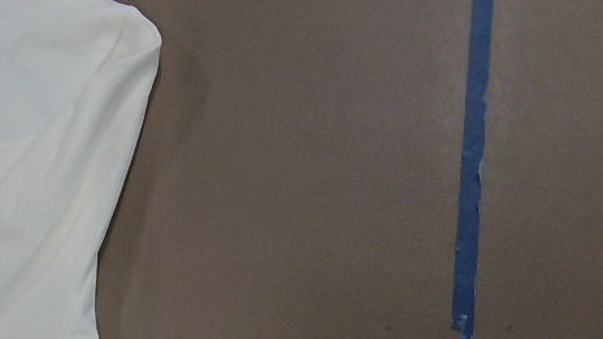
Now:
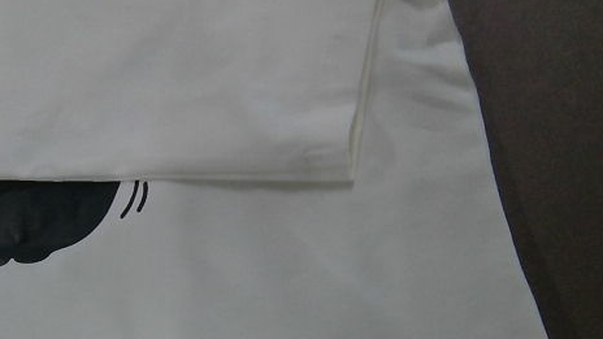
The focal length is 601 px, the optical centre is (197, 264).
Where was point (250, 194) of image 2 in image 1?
out of view
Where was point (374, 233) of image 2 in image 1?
out of view
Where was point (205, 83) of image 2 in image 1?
out of view
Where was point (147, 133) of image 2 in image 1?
out of view
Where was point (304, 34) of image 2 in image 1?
out of view
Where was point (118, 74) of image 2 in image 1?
out of view
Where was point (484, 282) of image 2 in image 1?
out of view
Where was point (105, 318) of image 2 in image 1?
out of view
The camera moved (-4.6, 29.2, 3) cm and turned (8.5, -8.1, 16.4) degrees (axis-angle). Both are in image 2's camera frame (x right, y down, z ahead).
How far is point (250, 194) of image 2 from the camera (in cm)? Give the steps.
Match in image 1: out of view, so can't triangulate
Depth by eye ~ 27.5 cm
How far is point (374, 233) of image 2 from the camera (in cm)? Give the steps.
Match in image 1: out of view, so can't triangulate
Depth by eye ~ 24.7 cm
